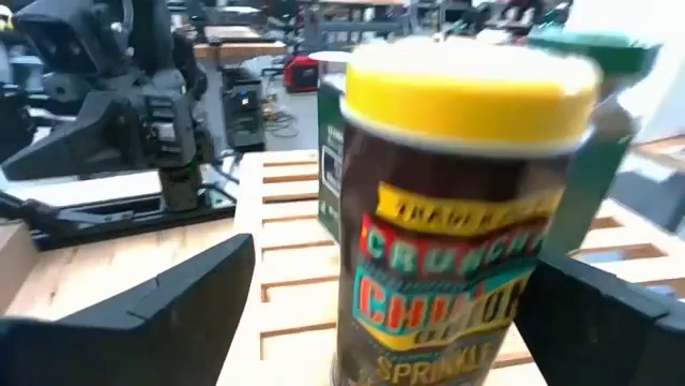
**lateral delta fingertips to the yellow-lidded jar near (460, 214)**
Right 1.1 centimetres

